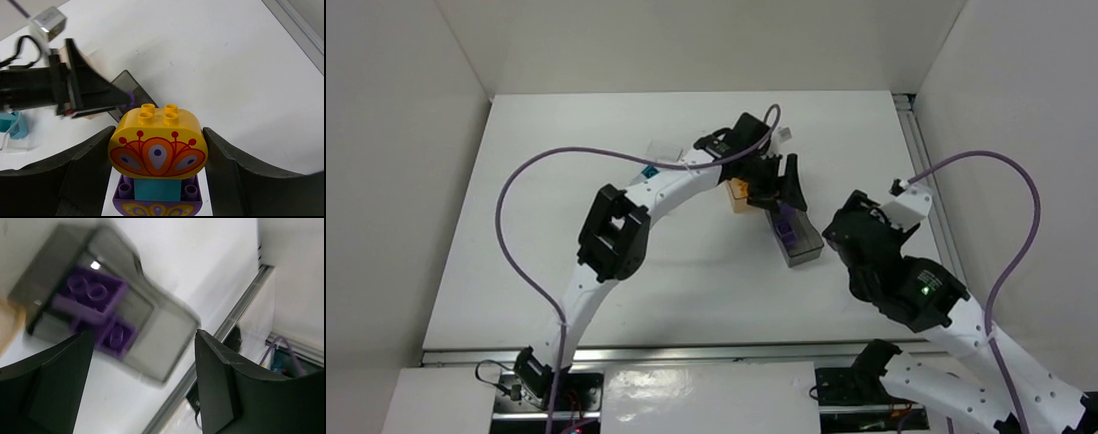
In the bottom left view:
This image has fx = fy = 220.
what depth is the grey box located at column 172, row 336 at
[centimeters] Leave out the unit. Answer: 32.5
How should I move, left or right, to get my gripper in line with the grey box located at column 172, row 336? Answer: right
